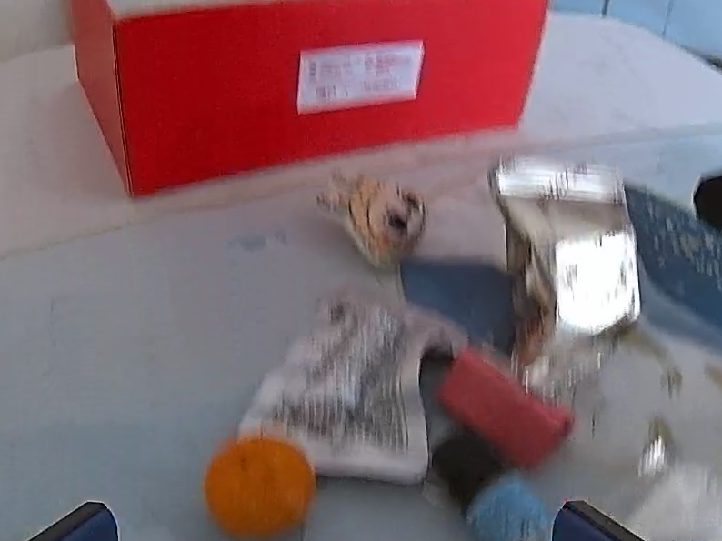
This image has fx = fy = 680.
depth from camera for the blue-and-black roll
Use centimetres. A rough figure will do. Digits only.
21
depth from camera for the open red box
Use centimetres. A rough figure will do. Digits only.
36
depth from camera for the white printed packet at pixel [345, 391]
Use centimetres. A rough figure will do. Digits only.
26
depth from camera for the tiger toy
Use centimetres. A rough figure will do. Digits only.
32
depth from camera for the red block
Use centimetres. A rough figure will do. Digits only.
25
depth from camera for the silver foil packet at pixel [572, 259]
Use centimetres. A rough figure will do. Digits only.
28
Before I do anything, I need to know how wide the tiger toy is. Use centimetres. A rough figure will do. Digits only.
5
